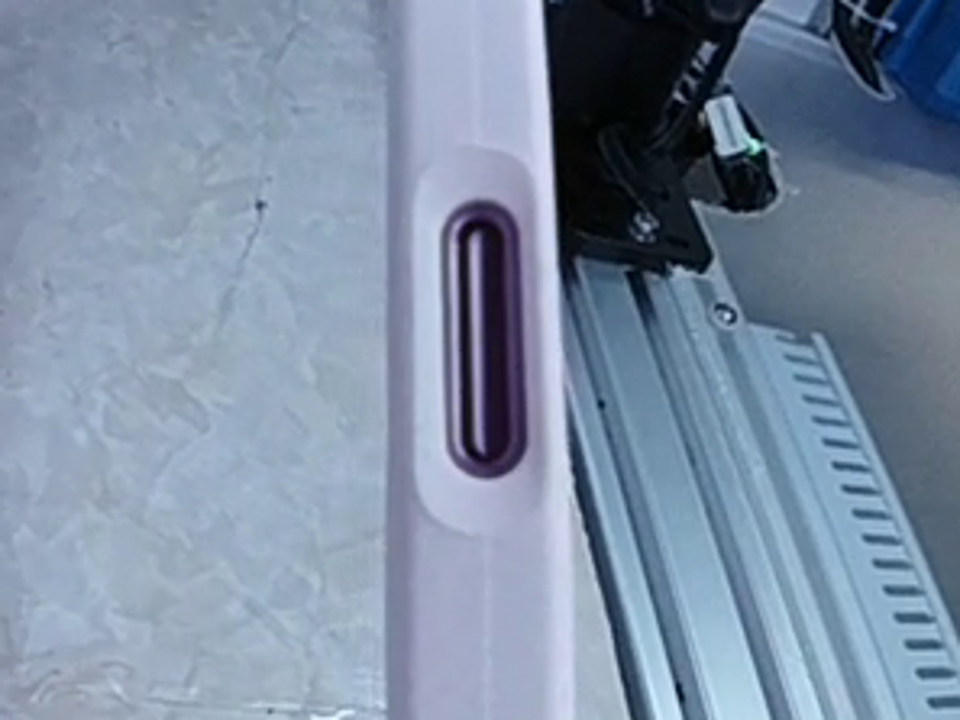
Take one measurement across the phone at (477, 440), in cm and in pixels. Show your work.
Real size ≈ 1.1 cm
Endpoints: (389, 440), (564, 440)
Size in pixels = 564 - 389 = 175 px
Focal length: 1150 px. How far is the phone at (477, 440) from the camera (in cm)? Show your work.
Distance = focal length × real size / size in pixels = 1150 × 1.1 / 175 = 7.2 cm
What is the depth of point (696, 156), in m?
0.519
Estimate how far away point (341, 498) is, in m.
0.306
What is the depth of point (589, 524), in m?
0.335
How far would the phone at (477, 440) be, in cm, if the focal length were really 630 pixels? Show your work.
Distance = focal length × real size / size in pixels = 630 × 1.1 / 175 = 4.0 cm
